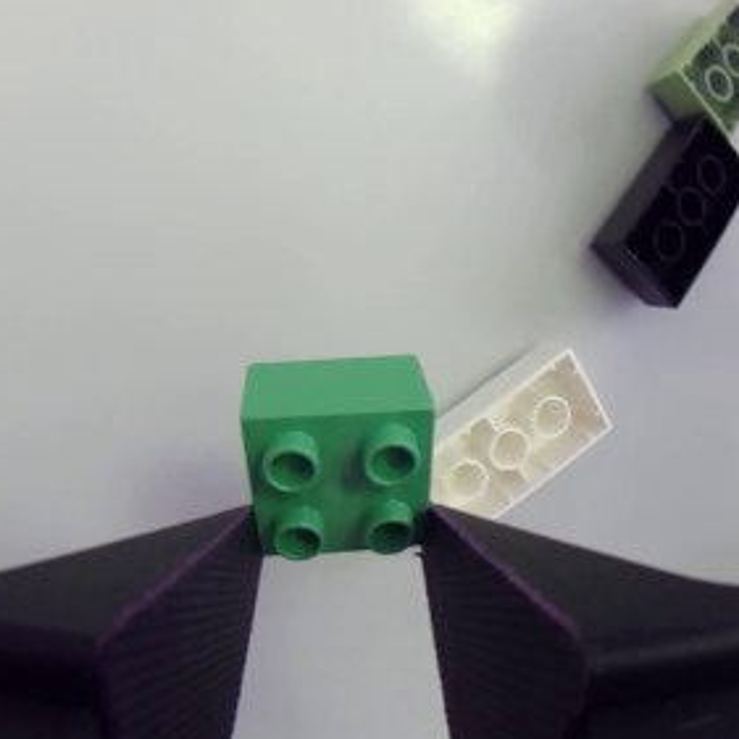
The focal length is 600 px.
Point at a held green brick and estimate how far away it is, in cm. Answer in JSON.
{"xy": [337, 445], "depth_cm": 10.1}
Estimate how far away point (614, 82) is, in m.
0.181
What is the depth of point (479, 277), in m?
0.186
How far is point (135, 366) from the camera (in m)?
0.179
